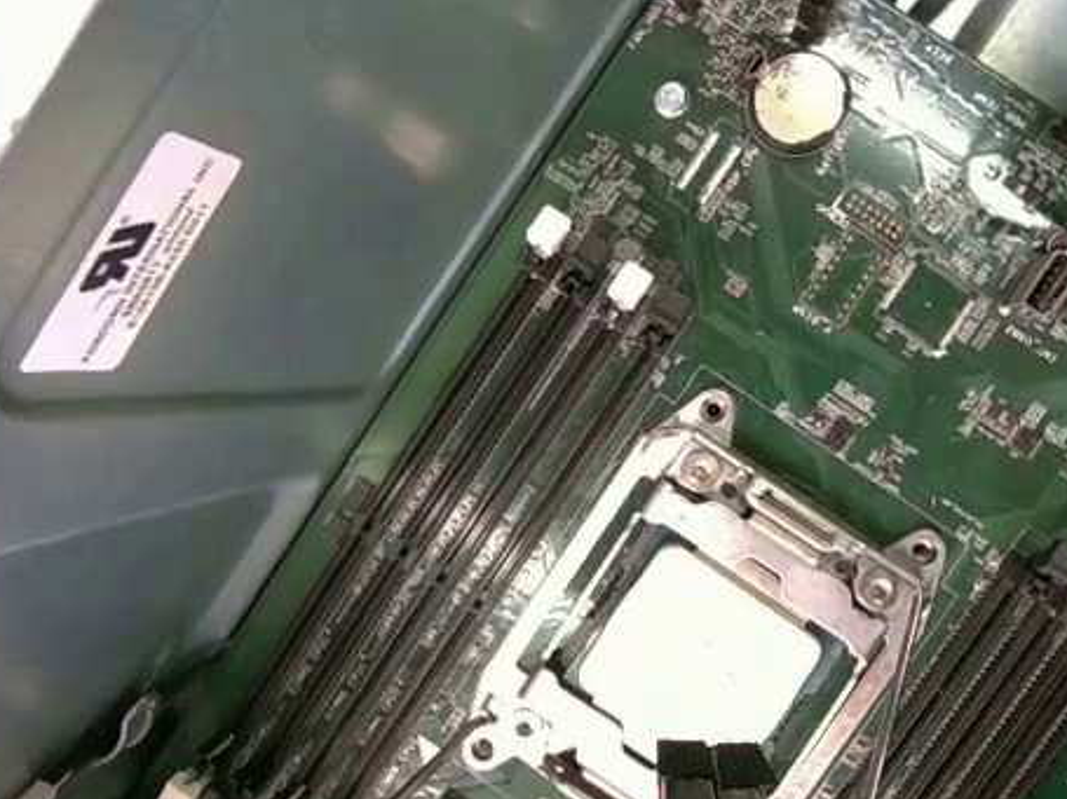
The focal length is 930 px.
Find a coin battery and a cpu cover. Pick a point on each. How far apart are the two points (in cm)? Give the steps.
Coin battery: at (796, 97), depth ~ 19.9 cm
Cpu cover: at (796, 526), depth ~ 20.1 cm
Gap across the image ~ 9.2 cm
Depth gap = 20.1 - 19.9 = 0.2 cm
Distance = sqrt(gap across the image**2 + depth gap**2) = sqrt(9.2**2 + 0.2**2) = 9.2 cm
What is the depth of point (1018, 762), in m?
0.20
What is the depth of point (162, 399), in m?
0.13
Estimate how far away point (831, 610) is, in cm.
19.9
